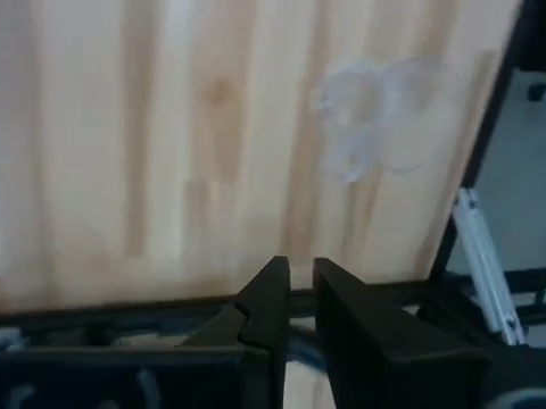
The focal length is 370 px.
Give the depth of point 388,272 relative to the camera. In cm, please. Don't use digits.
thirty-nine centimetres
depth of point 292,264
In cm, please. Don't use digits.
thirty-five centimetres
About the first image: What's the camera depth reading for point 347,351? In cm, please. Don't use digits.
seven centimetres
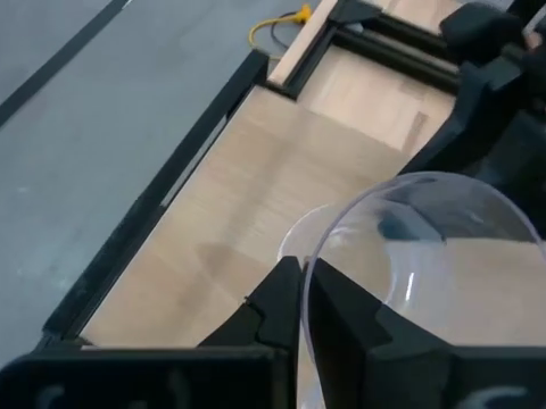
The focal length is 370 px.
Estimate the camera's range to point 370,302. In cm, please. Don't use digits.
seven centimetres
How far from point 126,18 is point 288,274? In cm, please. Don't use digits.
one hundred ninety-four centimetres
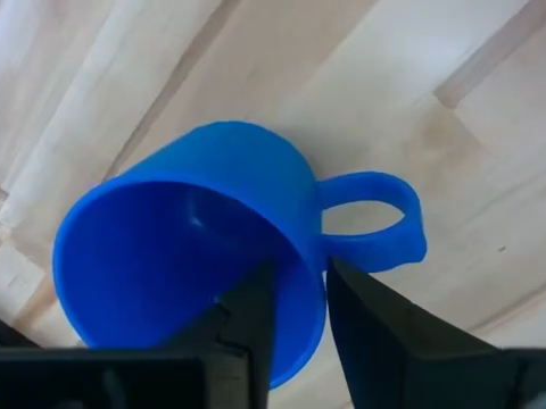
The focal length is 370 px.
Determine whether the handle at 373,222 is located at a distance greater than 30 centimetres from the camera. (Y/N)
N
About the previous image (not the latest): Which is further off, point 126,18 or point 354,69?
point 126,18
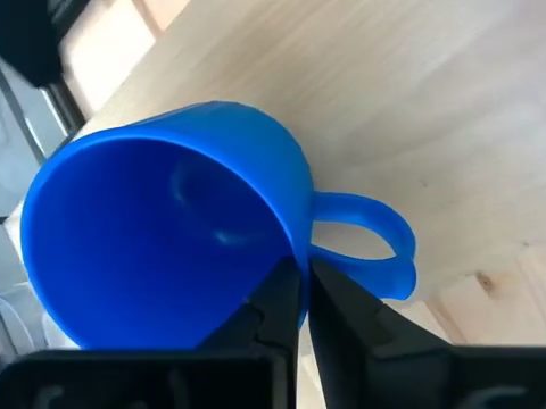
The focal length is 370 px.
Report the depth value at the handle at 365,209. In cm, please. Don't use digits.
fourteen centimetres
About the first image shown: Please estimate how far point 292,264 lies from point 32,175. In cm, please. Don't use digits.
twenty-two centimetres
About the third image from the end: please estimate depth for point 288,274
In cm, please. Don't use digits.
nine centimetres
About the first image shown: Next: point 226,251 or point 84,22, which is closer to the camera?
point 84,22
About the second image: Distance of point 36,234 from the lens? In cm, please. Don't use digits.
one hundred twenty-one centimetres
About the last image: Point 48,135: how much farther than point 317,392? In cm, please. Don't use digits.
one hundred fifty centimetres
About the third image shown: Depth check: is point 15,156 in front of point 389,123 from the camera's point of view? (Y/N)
N
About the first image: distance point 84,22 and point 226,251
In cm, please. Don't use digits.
nineteen centimetres
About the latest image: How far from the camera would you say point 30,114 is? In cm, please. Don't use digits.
one hundred ninety centimetres
